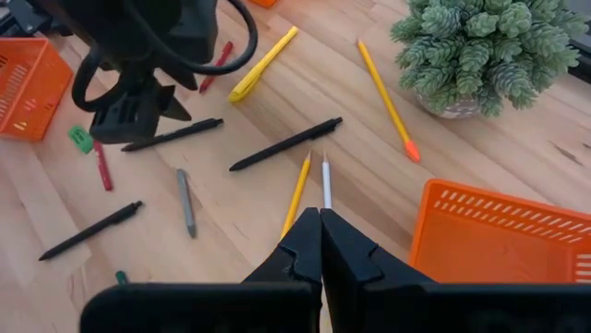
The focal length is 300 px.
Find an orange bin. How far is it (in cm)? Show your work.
Position in the image: (35, 73)
Opposite edges: (36, 38), (36, 140)
Size in pixels = 140 - 38 = 102 px
Actual size ~ 14.9 cm
Distance = focal length * actual size / size in pixels = 300 * 14.9 / 102 = 43.8 cm
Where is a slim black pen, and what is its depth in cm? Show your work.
Position in the image: (320, 129)
Opposite edges: (231, 171), (342, 120)
Size in pixels = sqrt((342 - 231)**2 + (171 - 120)**2) = 122 px
Actual size ~ 14.3 cm
Distance = focal length * actual size / size in pixels = 300 * 14.3 / 122 = 35.2 cm
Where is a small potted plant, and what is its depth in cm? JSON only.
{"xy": [487, 52], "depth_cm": 22.2}
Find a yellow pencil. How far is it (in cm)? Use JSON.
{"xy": [411, 148], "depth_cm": 32.1}
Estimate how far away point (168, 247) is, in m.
0.343
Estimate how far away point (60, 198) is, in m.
0.398
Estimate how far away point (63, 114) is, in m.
0.451
